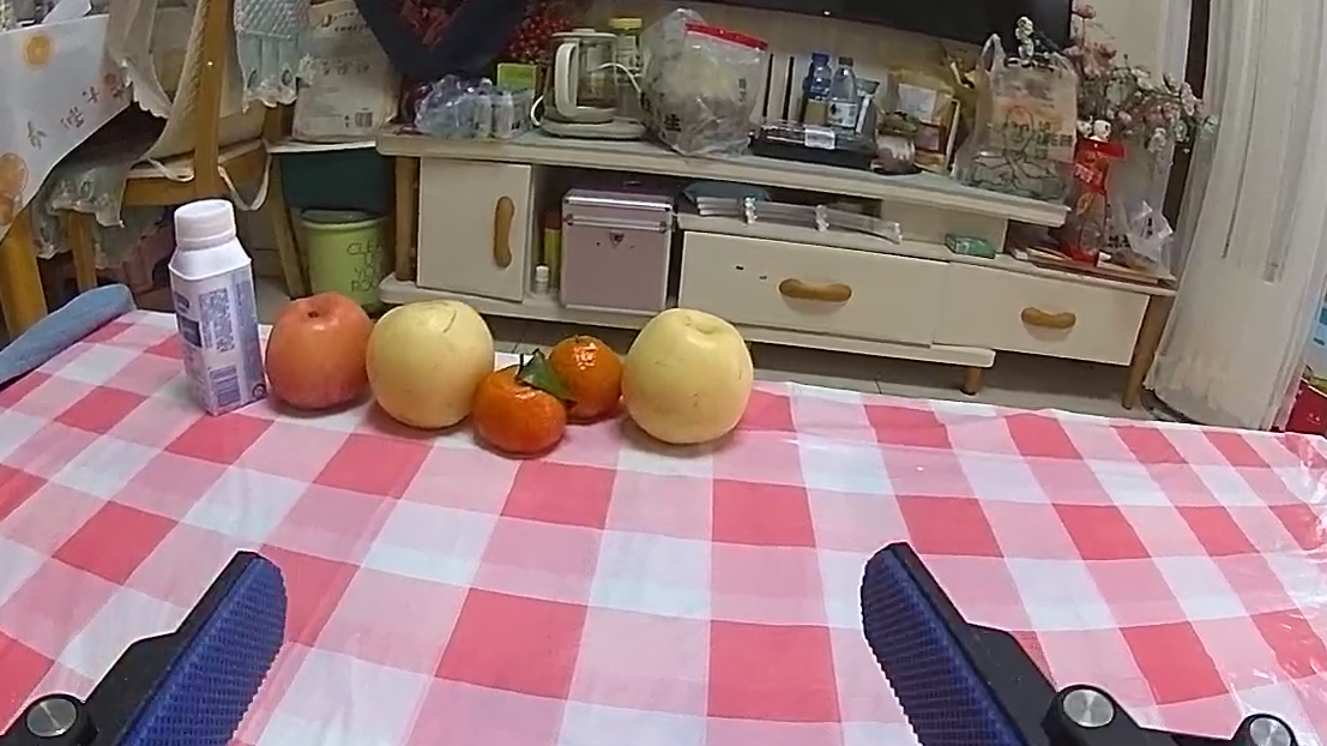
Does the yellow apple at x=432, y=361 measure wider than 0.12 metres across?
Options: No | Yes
No
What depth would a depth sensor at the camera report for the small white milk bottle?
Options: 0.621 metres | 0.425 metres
0.425 metres
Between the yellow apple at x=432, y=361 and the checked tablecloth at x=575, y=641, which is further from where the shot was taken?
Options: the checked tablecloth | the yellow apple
the yellow apple
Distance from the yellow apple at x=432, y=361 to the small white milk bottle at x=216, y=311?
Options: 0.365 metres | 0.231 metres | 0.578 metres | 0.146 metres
0.146 metres
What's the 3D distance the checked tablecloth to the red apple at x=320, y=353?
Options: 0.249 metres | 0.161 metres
0.249 metres
